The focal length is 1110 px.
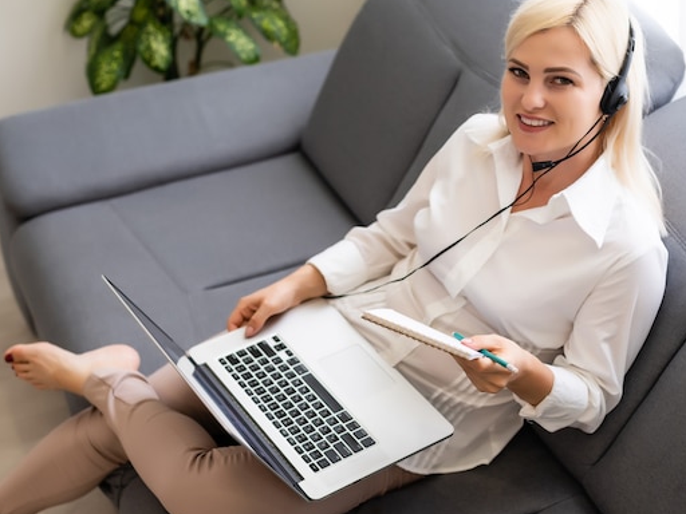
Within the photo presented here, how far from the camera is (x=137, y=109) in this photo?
249 centimetres

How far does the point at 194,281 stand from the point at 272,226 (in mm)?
225

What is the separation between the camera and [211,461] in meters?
1.68

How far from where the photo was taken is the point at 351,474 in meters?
1.56

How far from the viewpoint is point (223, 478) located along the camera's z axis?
5.38ft

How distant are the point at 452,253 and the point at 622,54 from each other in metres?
0.41

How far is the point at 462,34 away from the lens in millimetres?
2162

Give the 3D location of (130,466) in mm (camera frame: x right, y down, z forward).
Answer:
(-353, 349, 1847)

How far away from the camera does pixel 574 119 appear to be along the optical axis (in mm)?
1552

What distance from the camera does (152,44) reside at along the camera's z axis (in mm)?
2996

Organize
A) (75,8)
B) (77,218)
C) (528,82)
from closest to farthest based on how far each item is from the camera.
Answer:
(528,82) → (77,218) → (75,8)

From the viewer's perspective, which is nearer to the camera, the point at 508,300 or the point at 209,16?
the point at 508,300

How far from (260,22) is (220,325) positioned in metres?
1.27

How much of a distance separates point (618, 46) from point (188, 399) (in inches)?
35.4

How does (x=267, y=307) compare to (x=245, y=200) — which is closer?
(x=267, y=307)

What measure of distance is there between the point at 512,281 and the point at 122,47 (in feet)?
5.72

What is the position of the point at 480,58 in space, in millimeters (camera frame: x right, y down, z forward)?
(261, -379, 2102)

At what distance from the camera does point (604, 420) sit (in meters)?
1.66

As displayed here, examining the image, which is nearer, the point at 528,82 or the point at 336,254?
the point at 528,82

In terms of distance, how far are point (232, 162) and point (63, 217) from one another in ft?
1.29

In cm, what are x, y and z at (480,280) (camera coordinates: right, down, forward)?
(21, 4, 169)

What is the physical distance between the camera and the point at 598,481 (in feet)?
5.44

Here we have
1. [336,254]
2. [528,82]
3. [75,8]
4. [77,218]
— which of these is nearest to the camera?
[528,82]
